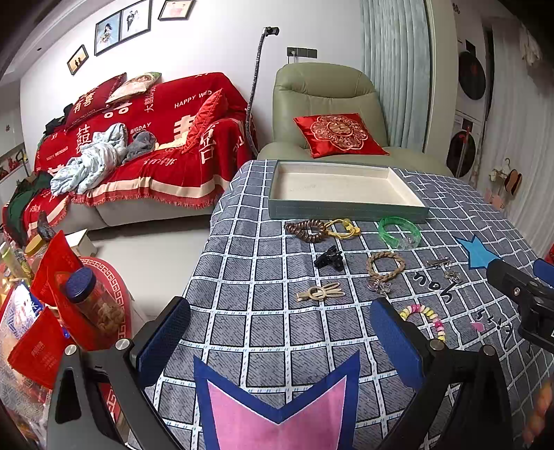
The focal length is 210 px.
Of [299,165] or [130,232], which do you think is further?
[130,232]

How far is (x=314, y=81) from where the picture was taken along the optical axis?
117.3 cm

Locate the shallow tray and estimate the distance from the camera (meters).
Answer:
(346, 209), 0.333 meters

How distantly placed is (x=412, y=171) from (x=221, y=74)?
1488 millimetres

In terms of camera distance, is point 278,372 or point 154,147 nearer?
point 278,372

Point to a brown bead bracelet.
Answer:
(306, 230)

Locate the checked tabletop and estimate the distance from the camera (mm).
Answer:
(242,326), 200 mm

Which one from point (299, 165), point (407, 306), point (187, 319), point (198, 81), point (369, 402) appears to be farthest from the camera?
point (198, 81)

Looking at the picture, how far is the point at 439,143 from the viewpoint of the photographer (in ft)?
3.64

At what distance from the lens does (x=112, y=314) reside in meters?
0.36

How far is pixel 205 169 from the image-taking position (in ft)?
3.01

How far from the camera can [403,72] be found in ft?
3.18

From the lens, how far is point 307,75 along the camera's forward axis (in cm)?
116.0

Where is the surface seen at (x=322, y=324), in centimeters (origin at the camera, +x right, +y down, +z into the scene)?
(4.6, 10.0, 19.6)

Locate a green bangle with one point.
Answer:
(399, 230)

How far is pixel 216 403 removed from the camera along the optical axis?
5.14 inches

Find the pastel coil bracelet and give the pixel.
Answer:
(425, 317)

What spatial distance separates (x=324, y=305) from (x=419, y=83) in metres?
1.46

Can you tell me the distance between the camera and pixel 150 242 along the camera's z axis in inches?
47.15

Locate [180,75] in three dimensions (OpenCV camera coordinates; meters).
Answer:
(-0.815, -1.284, 1.372)

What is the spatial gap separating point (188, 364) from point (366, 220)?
0.33m

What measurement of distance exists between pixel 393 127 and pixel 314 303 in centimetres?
151.2
